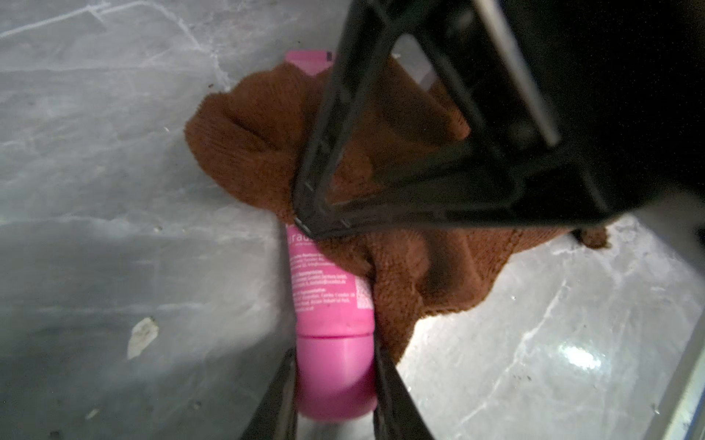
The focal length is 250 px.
Is the measured width of the pink plastic toothpaste tube above 0.04 meters? Reply YES or NO.
Answer: NO.
Along the camera's axes, how far is it from the pink plastic toothpaste tube located at (336, 396) to the brown cloth located at (431, 272) in each of left/right, up/down and forward/back?
Answer: Right 0.040 meters; up 0.033 meters; forward 0.024 meters.
